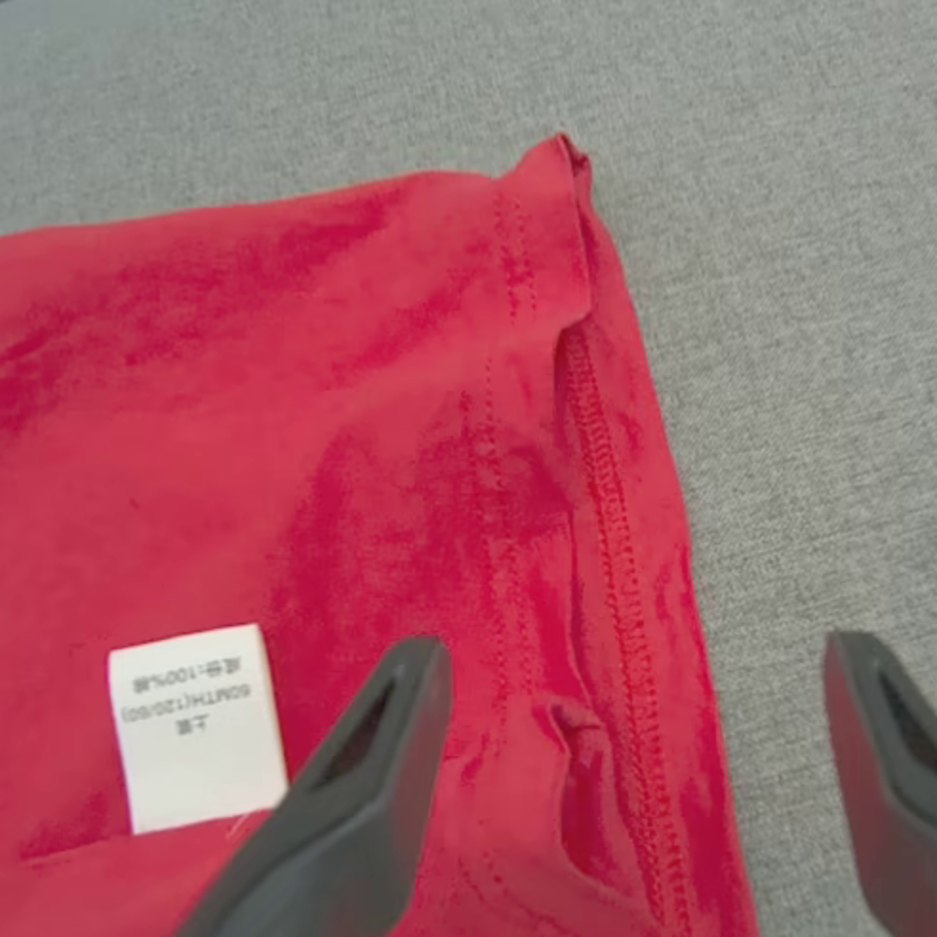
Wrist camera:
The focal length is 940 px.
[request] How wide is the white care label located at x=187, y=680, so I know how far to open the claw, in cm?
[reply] 2.7 centimetres or so.
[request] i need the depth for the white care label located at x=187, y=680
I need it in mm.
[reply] Roughly 160 millimetres from the viewpoint.
